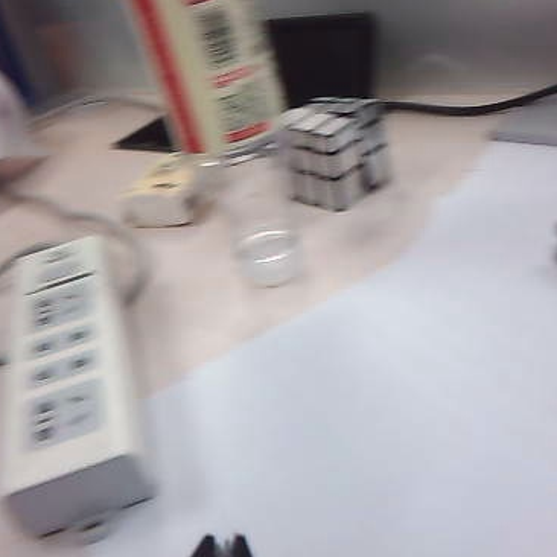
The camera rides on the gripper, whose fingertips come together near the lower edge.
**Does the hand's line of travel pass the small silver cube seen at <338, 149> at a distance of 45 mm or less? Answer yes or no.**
No

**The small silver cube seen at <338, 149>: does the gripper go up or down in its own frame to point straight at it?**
down

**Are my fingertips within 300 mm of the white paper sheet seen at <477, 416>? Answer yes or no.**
Yes

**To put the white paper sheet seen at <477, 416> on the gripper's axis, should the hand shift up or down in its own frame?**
down

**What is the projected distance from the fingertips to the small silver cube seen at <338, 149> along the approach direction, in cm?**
37.5

